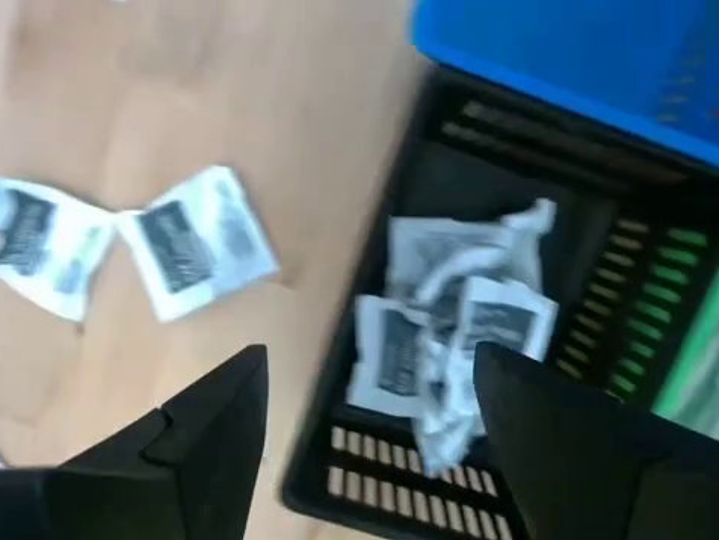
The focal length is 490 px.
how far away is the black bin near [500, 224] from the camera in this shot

approximately 8.0 inches

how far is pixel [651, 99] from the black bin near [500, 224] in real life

approximately 2.9 inches

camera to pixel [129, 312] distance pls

approximately 8.1 inches

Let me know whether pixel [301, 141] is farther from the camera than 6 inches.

yes

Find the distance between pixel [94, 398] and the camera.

approximately 8.3 inches

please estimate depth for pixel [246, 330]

approximately 8.2 inches

